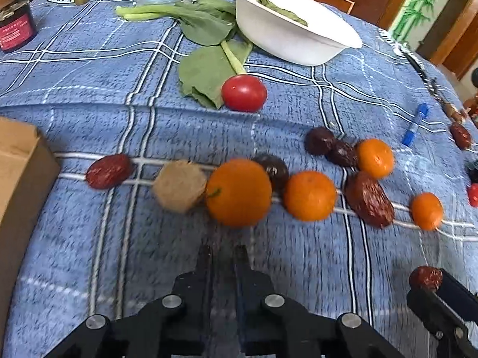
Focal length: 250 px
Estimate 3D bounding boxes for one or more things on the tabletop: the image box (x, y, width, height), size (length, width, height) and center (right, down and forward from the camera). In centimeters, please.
- orange fruit: [205, 159, 67, 68], [3.2, 3.2, 3.0], [-0.2, 1.1, 13.3] cm
- orange fruit: [283, 171, 54, 50], [2.9, 2.7, 2.5], [3.9, 1.3, 14.4] cm
- red cherry tomato: [221, 74, 46, 38], [3.1, 2.1, 2.5], [0.4, -5.9, 17.5] cm

